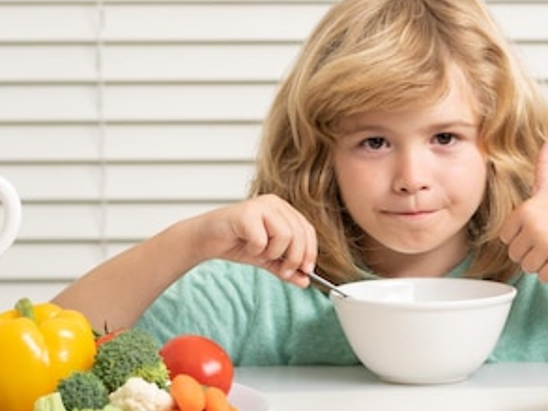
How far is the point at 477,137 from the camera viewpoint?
180 cm

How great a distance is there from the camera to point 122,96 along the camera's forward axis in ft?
9.36

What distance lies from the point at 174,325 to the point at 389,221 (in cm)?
34

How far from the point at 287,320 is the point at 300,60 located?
343mm

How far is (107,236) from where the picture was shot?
113 inches

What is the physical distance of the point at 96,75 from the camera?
2846mm

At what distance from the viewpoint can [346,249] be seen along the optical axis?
1.89 metres

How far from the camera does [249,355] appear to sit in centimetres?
190

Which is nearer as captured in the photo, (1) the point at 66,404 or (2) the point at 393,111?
(1) the point at 66,404

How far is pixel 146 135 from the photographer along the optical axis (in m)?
2.87

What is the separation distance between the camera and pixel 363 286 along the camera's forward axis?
5.29 feet

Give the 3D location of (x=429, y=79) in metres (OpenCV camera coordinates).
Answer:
(0.19, -0.15, 1.73)

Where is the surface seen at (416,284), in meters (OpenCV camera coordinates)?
(0.16, 0.09, 1.62)

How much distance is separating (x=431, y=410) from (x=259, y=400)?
0.17m

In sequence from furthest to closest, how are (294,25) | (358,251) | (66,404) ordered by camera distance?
1. (294,25)
2. (358,251)
3. (66,404)

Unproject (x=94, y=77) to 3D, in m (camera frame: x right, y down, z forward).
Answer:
(-0.35, -0.25, 2.84)

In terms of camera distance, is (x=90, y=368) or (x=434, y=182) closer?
(x=90, y=368)

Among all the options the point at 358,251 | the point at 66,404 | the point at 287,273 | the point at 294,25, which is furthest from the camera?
the point at 294,25

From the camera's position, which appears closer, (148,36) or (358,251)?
(358,251)

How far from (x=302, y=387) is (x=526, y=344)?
50 cm

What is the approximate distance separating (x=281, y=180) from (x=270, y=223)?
0.36m

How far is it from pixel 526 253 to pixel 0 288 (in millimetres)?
1503

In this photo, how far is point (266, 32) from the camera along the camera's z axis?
9.26 ft
